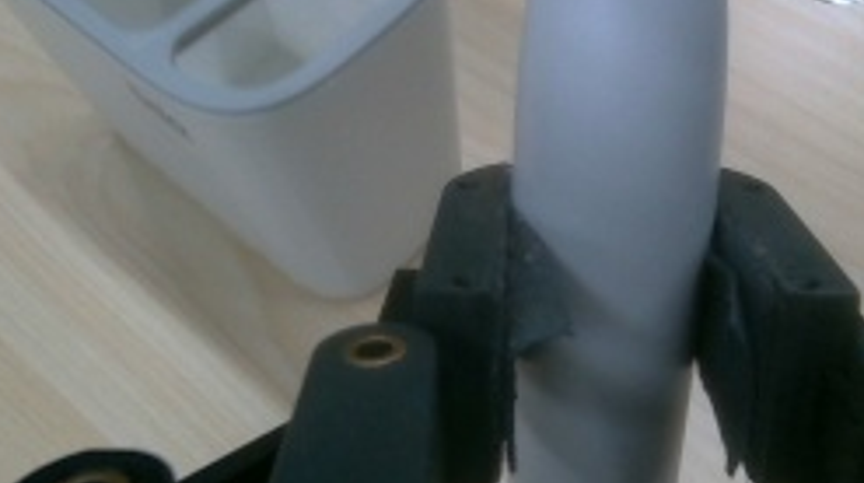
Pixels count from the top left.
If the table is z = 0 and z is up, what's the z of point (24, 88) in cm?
0.0 cm.
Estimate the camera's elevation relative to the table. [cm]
24.4 cm.
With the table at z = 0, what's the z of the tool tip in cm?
14.4 cm.
